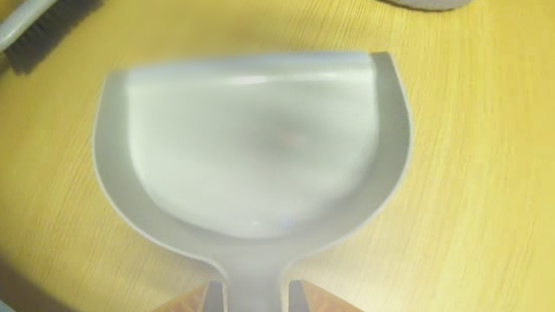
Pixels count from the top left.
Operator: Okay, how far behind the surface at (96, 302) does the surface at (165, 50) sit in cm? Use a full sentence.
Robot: Relative to the camera, the surface at (165, 50) is deeper than the surface at (96, 302) by 5.5 centimeters.
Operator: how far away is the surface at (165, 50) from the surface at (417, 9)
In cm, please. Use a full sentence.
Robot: distance from the surface at (417, 9) to the surface at (165, 50) is roughly 22.3 centimeters
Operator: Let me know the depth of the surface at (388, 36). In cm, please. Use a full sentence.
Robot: The range from the camera to the surface at (388, 36) is 24.4 centimeters.
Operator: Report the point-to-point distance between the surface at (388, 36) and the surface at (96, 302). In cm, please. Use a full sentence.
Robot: The direct distance between the surface at (388, 36) and the surface at (96, 302) works out to 31.8 centimeters.
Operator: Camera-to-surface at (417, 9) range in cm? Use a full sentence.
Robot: The range from the camera to the surface at (417, 9) is 25.2 centimeters.
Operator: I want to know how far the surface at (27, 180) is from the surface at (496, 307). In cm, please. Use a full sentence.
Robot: The surface at (496, 307) lies at a distance from the surface at (27, 180) of about 37.8 centimeters.
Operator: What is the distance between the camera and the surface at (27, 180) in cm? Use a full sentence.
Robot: The surface at (27, 180) sits 20.6 centimeters from the camera.
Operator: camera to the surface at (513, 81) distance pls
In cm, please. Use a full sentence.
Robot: Relative to the camera, the surface at (513, 81) sits at a depth of 23.3 centimeters.
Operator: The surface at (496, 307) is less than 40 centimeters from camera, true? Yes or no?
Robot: Yes
